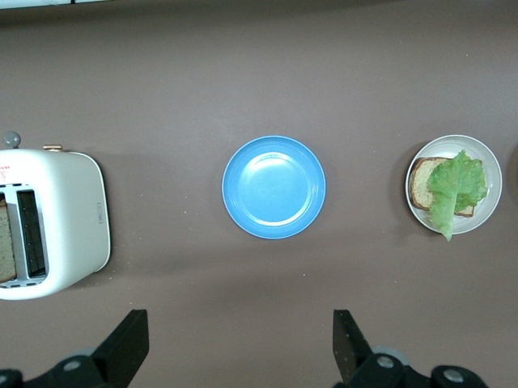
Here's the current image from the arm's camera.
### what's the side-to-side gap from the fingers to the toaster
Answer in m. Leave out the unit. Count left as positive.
0.291

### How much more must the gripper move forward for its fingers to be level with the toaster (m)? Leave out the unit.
0.288

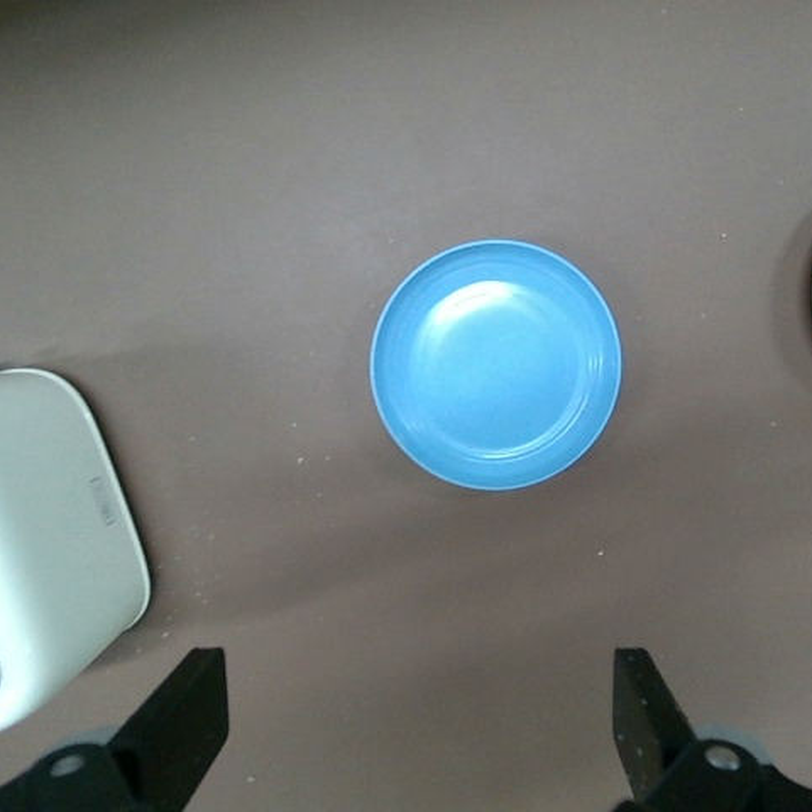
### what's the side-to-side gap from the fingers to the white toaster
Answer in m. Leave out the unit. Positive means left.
0.266

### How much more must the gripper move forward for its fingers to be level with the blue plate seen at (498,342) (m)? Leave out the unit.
0.376

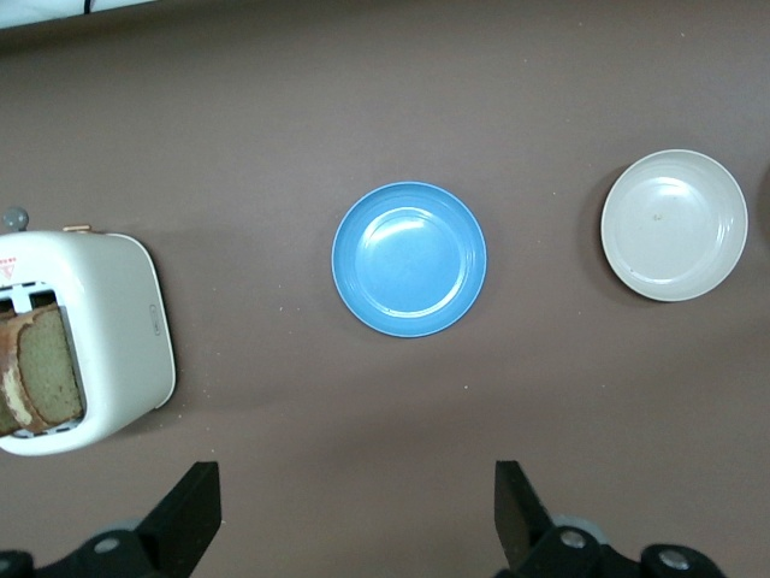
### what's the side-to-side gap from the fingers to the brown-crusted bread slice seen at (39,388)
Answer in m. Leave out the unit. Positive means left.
0.299

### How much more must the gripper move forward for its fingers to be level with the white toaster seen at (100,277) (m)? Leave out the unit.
0.321

